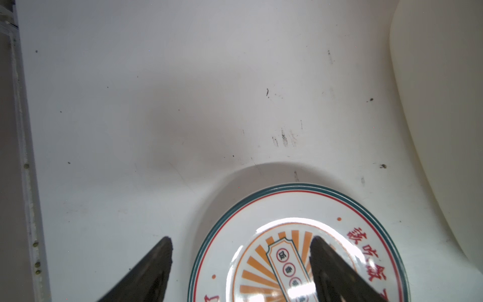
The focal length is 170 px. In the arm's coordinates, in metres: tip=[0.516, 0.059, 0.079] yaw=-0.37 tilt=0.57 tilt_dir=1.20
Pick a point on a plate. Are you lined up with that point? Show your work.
Plate: at (252, 265)
Spot straight below the gripper: (238, 217)
Gap right in the image ≈ 0.012 m
Gap up in the image ≈ -0.042 m
Image right, in the arm's axes = (cos(yaw), sin(yaw)) = (cos(-0.37), sin(-0.37)) = (0.932, -0.362)
Image up, in the arm's axes = (-sin(yaw), cos(yaw)) = (0.362, 0.932)
Move = gap right × image right + gap up × image up = 0.012 × (0.932, -0.362) + (-0.042) × (0.362, 0.932) = (-0.004, -0.043) m
Target = tip + move = (0.516, 0.059) + (-0.004, -0.043) = (0.512, 0.016) m
Length of the move = √((-0.004)² + (-0.043)²) = 0.043 m
Lined up (within 0.02 m)? 0.043 ≥ 0.02, so no
